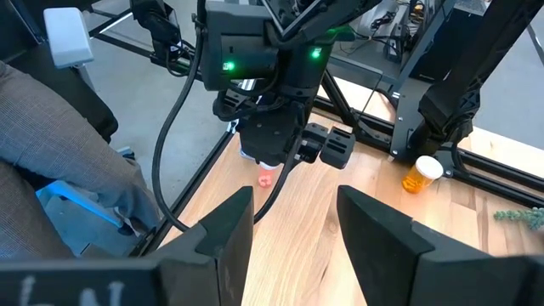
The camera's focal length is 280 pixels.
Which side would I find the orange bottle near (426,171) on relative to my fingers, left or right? Easy: right.
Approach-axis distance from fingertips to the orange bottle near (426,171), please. The orange bottle near (426,171) is 0.339m ahead.
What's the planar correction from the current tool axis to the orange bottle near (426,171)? Move 0.258m to the right and 0.145m down.
